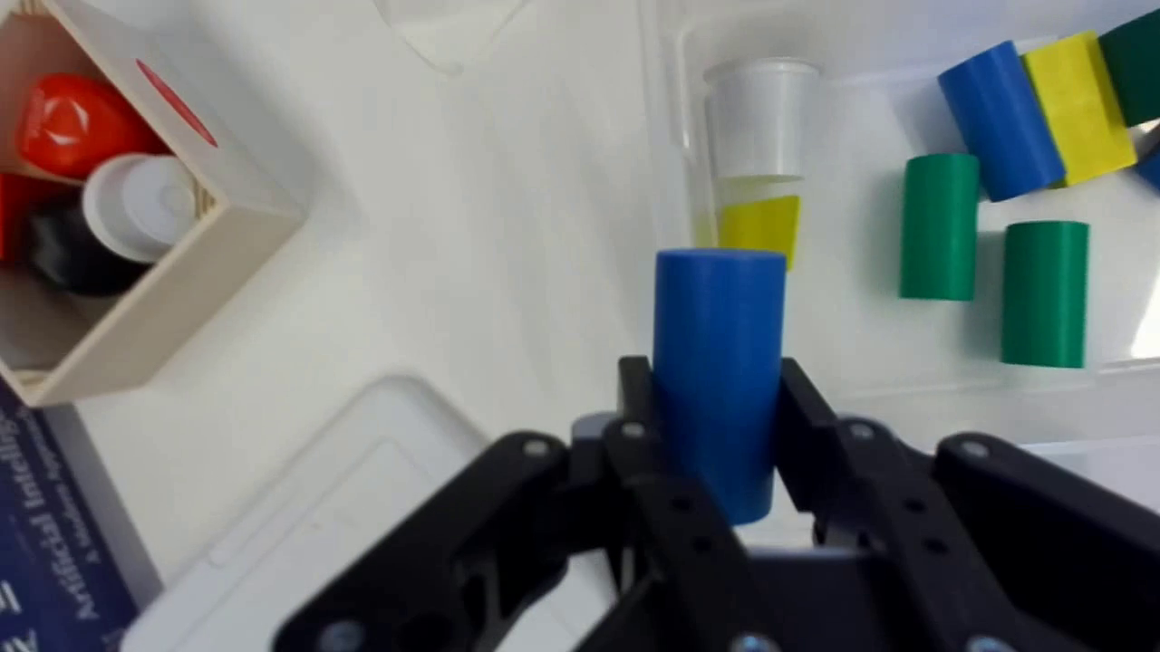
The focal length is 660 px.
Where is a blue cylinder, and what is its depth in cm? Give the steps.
Pixel: (720, 300)
Edges: (654, 383), (777, 389)
Size in pixels = sqrt((777 - 654)^2 + (389 - 383)^2) = 123 px
Actual size: about 2.8 cm
Distance from the camera = focal length * actual size / size in pixels = 660 * 2.8 / 123 = 15.0 cm
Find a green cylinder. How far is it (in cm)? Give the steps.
Pixel: (1041, 294)
Edges: (1041, 366), (1047, 221)
Size in pixels = sqrt((1047 - 1041)^2 + (366 - 221)^2) = 145 px
Actual size: about 5.9 cm
Distance from the camera = focal length * actual size / size in pixels = 660 * 5.9 / 145 = 26.9 cm
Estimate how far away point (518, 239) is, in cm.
32.8
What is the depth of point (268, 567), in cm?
33.3
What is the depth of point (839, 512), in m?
0.116
